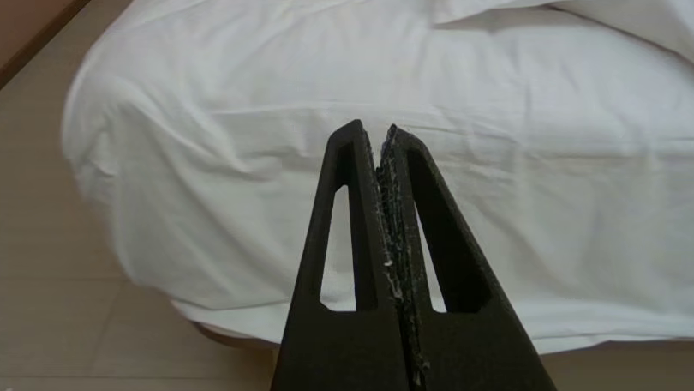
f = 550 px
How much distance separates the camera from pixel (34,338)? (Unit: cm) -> 90.4 centimetres
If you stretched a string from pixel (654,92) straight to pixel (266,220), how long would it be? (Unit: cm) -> 34.8 centimetres
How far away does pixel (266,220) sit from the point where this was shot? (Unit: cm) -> 49.7 centimetres
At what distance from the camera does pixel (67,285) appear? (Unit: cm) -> 98.6 centimetres
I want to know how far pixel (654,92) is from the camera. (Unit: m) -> 0.459 metres
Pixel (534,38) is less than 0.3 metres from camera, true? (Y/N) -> N
